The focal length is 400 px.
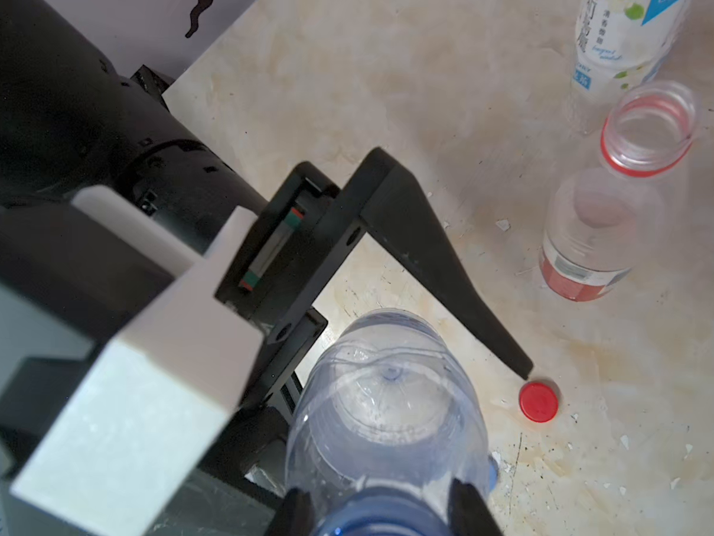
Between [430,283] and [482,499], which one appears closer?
[482,499]

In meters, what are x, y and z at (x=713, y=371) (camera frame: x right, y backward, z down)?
(0.280, -0.295, 0.076)

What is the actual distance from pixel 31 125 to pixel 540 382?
0.361m

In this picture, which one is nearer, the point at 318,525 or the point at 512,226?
the point at 318,525

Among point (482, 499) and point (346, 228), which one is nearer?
point (482, 499)

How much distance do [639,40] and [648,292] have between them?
0.603 ft

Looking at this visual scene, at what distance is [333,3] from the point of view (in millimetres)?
508

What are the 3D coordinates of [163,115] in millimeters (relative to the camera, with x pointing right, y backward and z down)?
(-78, -168, -58)

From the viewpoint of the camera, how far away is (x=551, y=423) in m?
0.330

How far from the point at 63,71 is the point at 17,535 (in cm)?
67.0

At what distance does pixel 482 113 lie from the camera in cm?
40.7

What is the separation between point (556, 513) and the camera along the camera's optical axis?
0.316m

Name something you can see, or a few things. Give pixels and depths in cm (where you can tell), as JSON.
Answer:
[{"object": "squat bluish bottle", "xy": [387, 407]}, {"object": "red-labelled bottle", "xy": [615, 217], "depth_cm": 19.4}]

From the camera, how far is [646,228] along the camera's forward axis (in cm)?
20.1

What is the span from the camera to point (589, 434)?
318mm

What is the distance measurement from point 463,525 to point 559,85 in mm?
413

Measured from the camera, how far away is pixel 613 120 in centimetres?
15.5

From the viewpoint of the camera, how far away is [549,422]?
1.084 ft
